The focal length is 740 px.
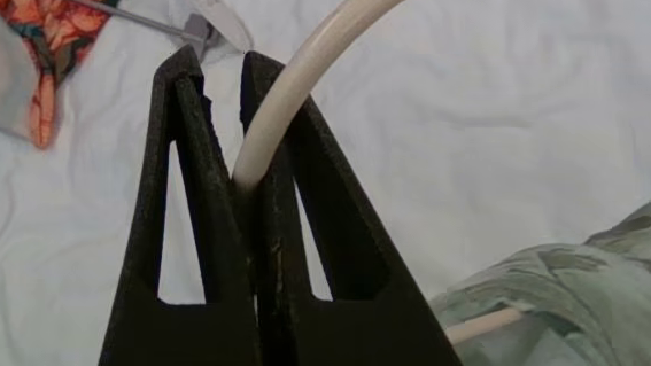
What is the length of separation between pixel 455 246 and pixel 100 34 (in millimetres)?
426

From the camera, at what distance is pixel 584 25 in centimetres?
65.0

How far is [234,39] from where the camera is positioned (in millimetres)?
720

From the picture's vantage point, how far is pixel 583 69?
64.0 cm

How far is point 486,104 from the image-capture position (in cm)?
65.0

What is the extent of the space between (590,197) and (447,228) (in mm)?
107

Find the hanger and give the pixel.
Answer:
[356,18]

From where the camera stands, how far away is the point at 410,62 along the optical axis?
678 mm

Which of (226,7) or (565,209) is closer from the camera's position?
(565,209)

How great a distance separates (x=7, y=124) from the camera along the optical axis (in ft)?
2.46

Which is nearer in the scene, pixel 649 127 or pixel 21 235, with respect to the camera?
pixel 649 127

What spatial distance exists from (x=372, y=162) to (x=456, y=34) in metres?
0.14

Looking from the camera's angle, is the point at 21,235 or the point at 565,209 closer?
the point at 565,209

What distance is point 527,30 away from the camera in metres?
0.66

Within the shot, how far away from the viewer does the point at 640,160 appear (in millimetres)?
611

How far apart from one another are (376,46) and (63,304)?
38.1cm

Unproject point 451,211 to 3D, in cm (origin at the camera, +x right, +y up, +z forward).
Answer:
(9.7, -2.1, 63.1)

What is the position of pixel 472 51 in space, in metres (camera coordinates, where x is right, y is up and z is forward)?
(0.123, 0.115, 0.666)
